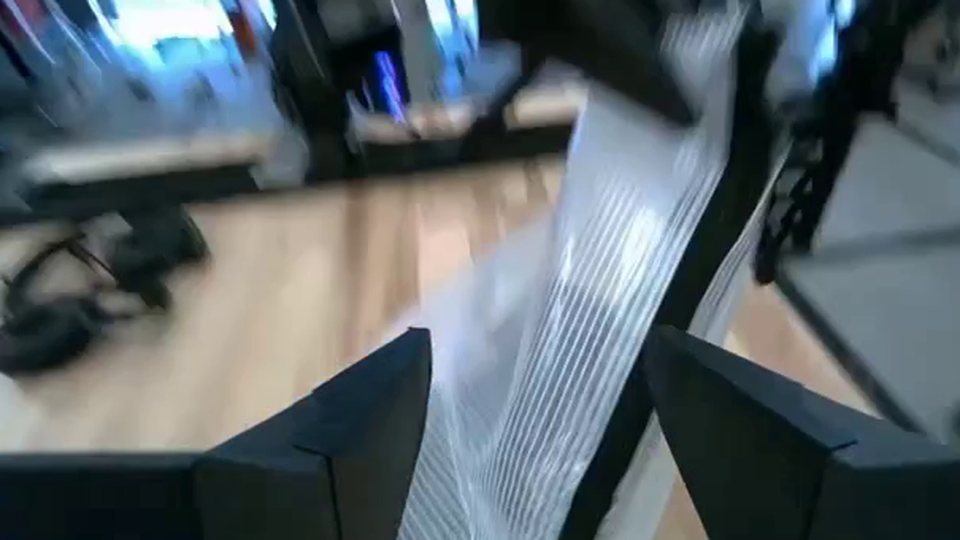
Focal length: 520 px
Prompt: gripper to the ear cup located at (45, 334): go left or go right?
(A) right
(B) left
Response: B

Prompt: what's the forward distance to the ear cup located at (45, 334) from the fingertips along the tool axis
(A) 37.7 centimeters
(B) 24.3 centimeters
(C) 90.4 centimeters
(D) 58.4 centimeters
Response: B

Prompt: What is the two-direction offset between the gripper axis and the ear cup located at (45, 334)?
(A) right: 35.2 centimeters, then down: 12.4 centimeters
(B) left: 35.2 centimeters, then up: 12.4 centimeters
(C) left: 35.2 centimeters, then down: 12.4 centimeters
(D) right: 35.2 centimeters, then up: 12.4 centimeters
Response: C

